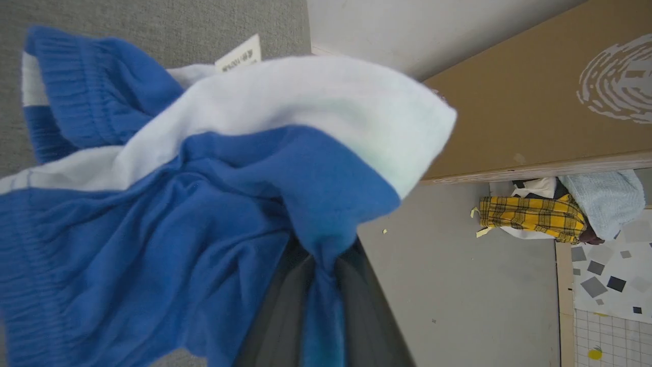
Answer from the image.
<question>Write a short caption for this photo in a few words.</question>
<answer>Gripper holding blue and white fabric</answer>
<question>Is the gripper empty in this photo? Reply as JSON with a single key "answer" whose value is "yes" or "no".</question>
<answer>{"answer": "no"}</answer>
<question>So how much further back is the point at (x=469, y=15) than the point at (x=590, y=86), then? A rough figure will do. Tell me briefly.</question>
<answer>Depth difference is 153 millimeters.</answer>
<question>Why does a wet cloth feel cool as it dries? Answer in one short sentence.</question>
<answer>Evaporating water takes heat away from the cloth.</answer>
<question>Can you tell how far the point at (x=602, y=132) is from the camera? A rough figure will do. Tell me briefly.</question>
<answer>It's 319 millimeters away.</answer>
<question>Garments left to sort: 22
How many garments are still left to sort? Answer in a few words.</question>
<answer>22 garments</answer>
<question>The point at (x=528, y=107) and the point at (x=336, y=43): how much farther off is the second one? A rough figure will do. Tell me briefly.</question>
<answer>The point at (x=336, y=43) is farther by 144 millimeters.</answer>
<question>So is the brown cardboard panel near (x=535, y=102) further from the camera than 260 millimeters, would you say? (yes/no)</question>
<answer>yes</answer>
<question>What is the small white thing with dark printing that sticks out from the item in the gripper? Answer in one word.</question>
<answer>Tag</answer>
